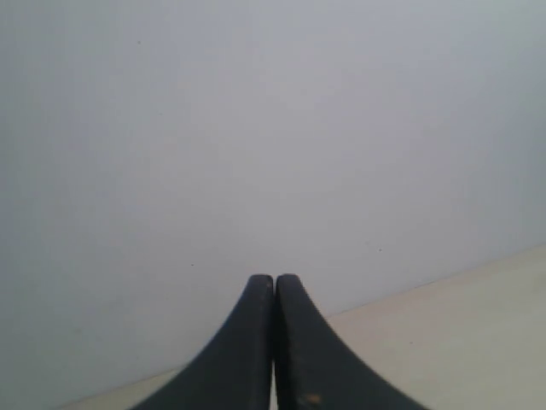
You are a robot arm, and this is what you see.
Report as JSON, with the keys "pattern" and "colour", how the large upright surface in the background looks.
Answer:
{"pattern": "plain", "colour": "grey"}
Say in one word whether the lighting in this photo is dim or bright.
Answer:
Dim
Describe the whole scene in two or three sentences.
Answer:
A plain grey, wall-like surface fills most of the view, with a pale beige surface below it that rises towards the right. Two dark, tapering gripper fingers reach up from the bottom edge and meet near the middle. No other objects can be clearly made out.
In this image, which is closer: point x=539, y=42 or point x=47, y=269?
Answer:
point x=539, y=42
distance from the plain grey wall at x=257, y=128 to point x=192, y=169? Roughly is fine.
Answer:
114 mm
